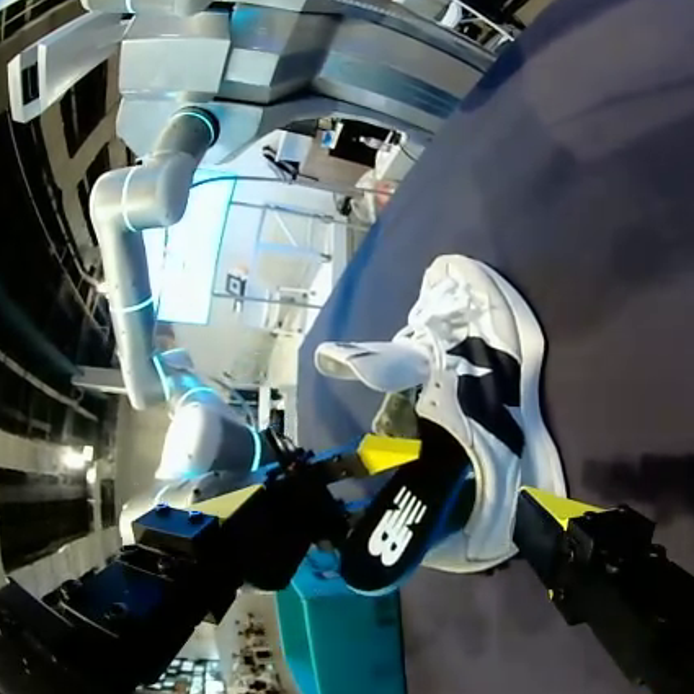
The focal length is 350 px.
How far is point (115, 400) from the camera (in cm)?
588.5
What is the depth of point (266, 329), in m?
3.964
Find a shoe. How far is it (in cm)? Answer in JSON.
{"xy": [471, 345], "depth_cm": 26.3}
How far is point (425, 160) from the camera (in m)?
0.483
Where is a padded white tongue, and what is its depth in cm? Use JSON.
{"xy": [391, 366], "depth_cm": 22.7}
